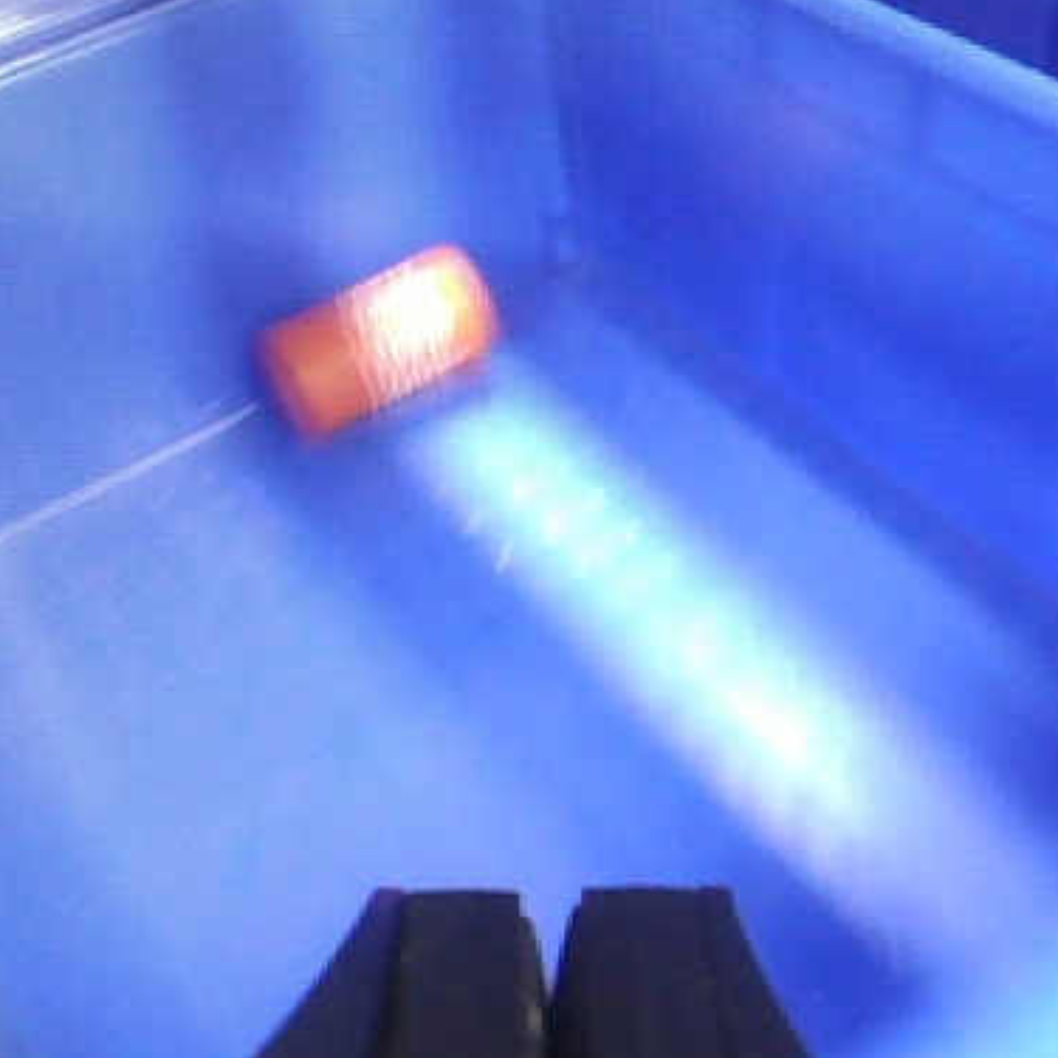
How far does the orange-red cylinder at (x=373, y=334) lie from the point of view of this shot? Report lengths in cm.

53.2

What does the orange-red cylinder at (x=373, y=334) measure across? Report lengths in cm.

4.8

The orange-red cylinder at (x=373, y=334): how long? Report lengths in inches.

3.7

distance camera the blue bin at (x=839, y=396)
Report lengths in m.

0.491

